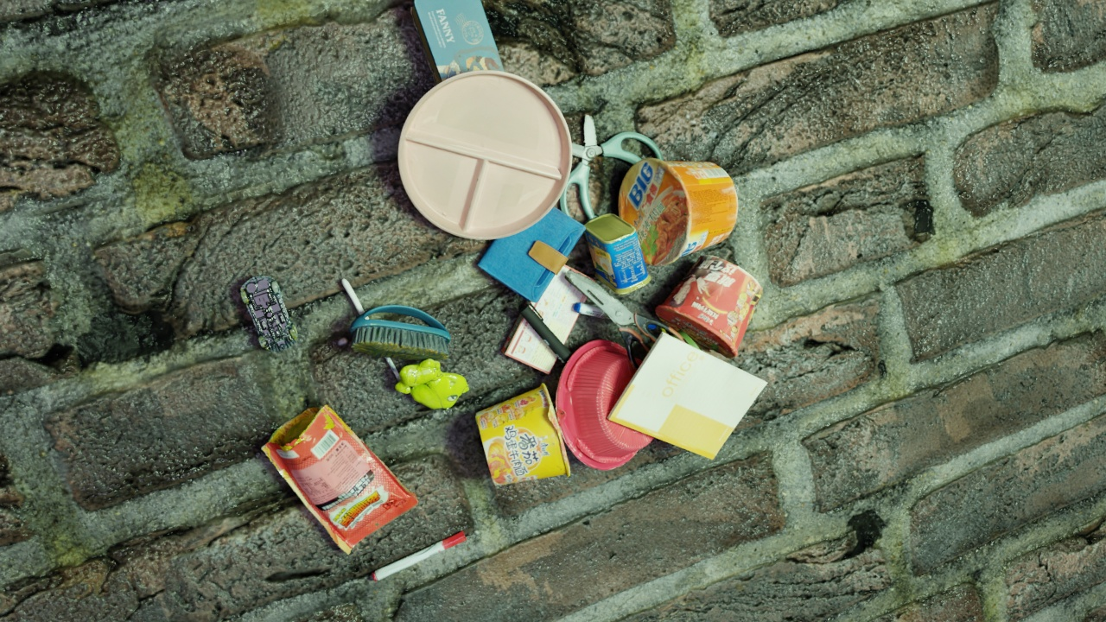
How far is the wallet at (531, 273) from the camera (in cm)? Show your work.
Edge pixels: (558, 209), (506, 286)
True span ≈ 13.2 cm
Apparent span = √((558 - 506)² + (286 - 209)²) = 93 px
Focal length ≈ 790 px
Distance = focal length × true span / apparent span = 790 × 13.2 / 93 = 112.1 cm
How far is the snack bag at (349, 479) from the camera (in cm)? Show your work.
Edge pixels: (293, 417), (382, 526)
True span ≈ 19.6 cm
Apparent span = √((382 - 293)² + (526 - 417)²) = 141 px
Distance = focal length × true span / apparent span = 790 × 19.6 / 141 = 109.8 cm
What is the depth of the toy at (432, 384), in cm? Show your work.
Edge pixels: (402, 367), (458, 398)
True span ≈ 9.1 cm
Apparent span = √((458 - 402)² + (398 - 367)²) = 64 px
Distance = focal length × true span / apparent span = 790 × 9.1 / 64 = 112.3 cm
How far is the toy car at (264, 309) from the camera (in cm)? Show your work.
Edge pixels: (254, 276), (283, 349)
True span ≈ 10.5 cm
Apparent span = √((283 - 254)² + (349 - 276)²) = 79 px
Distance = focal length × true span / apparent span = 790 × 10.5 / 79 = 105.0 cm
